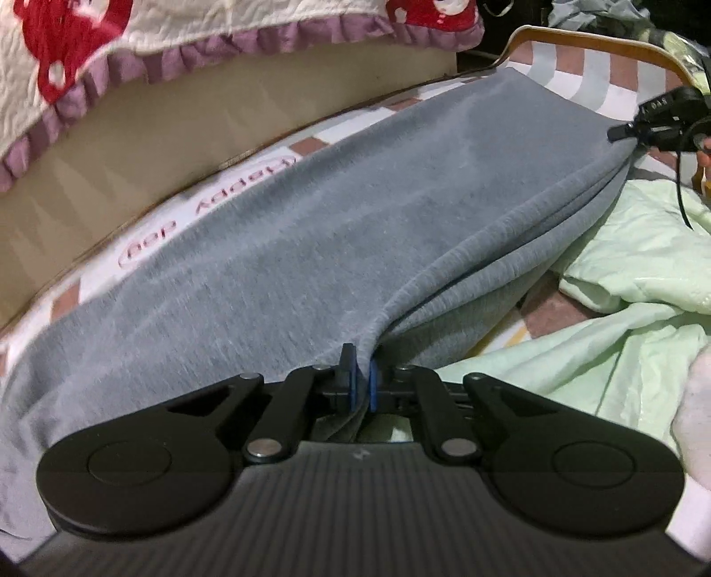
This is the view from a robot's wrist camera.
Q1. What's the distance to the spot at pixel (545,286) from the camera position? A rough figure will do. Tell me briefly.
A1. 0.20 m or so.

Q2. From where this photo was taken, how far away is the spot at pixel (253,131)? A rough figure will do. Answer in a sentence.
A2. The depth is 0.45 m.

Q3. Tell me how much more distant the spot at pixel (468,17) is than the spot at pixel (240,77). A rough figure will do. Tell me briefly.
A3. Close to 0.07 m.

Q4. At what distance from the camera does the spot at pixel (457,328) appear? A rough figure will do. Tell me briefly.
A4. Close to 0.17 m.

